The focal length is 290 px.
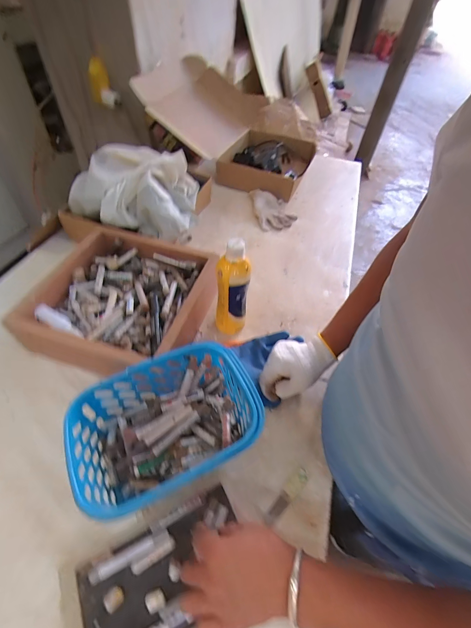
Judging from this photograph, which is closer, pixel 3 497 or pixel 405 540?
pixel 405 540

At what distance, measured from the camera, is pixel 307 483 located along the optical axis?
44.8 centimetres

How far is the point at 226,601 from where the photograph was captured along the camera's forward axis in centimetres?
29.9

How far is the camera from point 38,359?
0.560 metres

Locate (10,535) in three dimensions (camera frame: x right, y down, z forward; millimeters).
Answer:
(-308, 303, 397)

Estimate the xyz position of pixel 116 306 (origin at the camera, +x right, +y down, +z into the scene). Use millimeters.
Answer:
(-229, -15, 559)

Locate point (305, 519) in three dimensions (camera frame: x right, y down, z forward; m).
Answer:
(0.101, 0.299, 0.421)

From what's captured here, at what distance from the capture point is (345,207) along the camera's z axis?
95.4 centimetres

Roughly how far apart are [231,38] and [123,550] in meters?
2.807

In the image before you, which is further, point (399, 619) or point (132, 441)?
point (132, 441)

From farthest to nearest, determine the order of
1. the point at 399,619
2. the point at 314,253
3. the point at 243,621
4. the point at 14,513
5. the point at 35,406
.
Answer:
the point at 314,253 → the point at 35,406 → the point at 14,513 → the point at 243,621 → the point at 399,619

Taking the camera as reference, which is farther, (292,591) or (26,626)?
(26,626)

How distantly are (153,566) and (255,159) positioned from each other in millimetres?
1047

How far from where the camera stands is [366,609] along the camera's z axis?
0.269 meters

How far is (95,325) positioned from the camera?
526 mm

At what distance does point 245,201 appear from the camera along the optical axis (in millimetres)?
913

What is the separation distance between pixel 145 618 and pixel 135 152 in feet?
2.839

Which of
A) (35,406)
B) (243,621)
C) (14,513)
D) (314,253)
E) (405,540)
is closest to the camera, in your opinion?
(243,621)

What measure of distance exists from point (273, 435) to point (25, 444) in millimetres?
405

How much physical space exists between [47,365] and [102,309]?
151 mm

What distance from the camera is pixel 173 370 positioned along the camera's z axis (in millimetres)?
459

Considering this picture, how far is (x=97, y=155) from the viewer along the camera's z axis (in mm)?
695

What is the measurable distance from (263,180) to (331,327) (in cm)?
59.1
